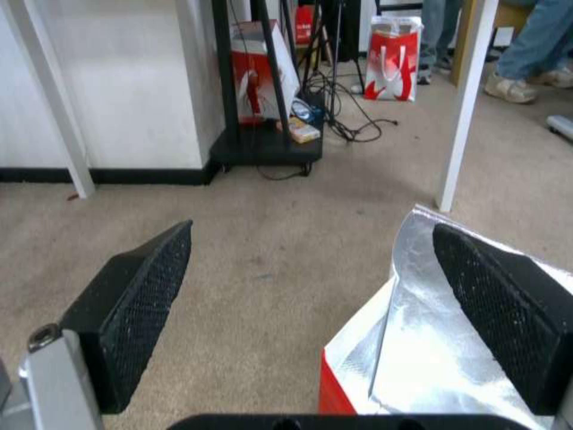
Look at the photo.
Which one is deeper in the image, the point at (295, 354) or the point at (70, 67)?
The point at (70, 67)

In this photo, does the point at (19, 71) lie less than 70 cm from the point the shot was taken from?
No

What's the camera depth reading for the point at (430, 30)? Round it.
187 cm

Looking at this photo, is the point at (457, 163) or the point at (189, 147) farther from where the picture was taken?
The point at (189, 147)

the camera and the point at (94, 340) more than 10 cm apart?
No

